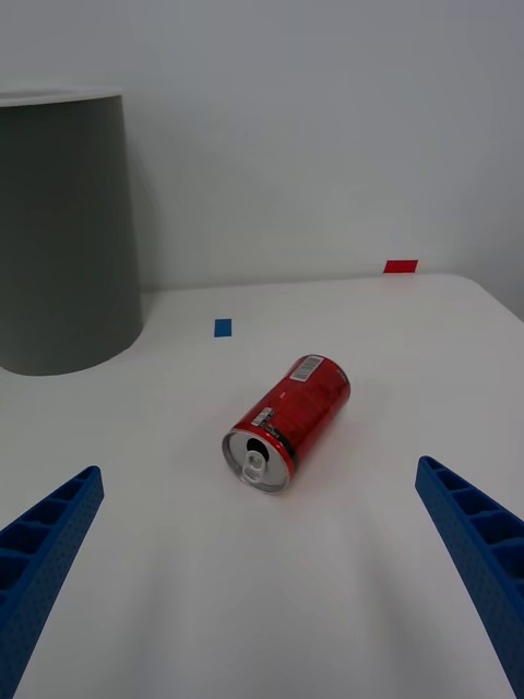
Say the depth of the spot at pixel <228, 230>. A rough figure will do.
53 cm

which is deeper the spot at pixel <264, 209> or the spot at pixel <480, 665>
the spot at pixel <264, 209>

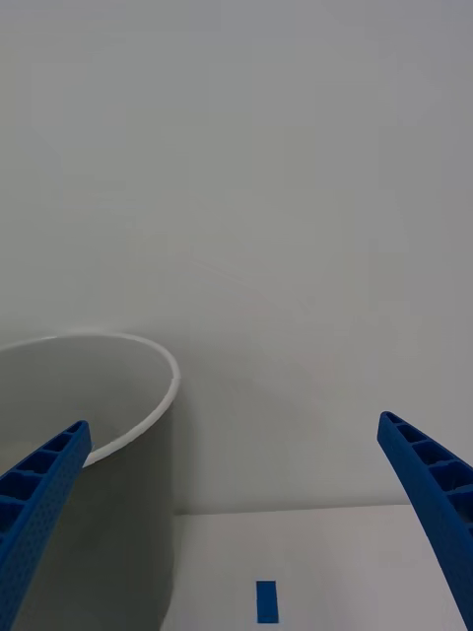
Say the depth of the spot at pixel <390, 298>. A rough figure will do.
37 cm

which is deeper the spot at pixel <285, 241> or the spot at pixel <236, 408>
the spot at pixel <236, 408>

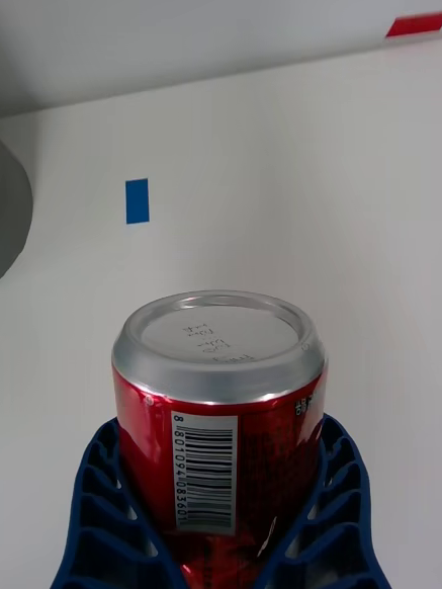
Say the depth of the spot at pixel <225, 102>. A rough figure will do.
33 cm

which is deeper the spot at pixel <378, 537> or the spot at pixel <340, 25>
the spot at pixel <340, 25>

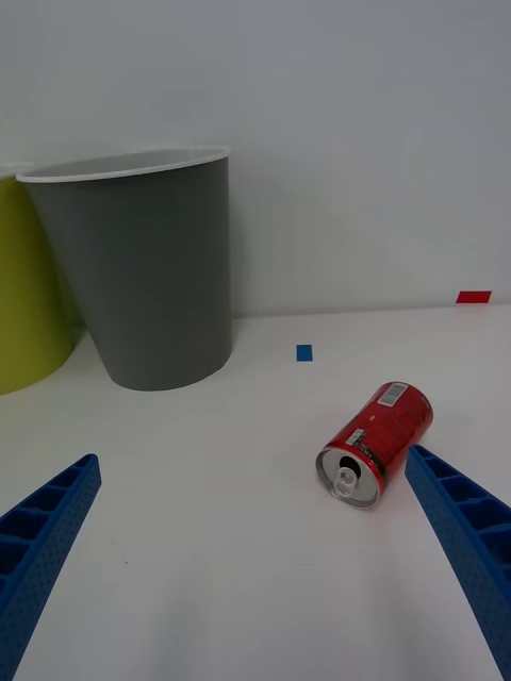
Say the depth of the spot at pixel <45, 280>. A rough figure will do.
48 cm

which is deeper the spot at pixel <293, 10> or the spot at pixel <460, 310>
the spot at pixel <460, 310>

